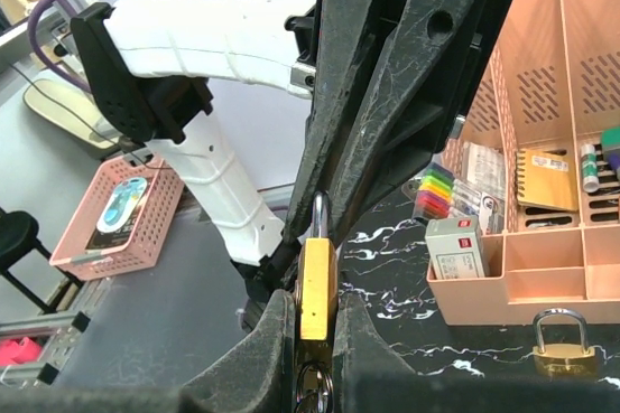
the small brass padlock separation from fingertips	40.4 cm.
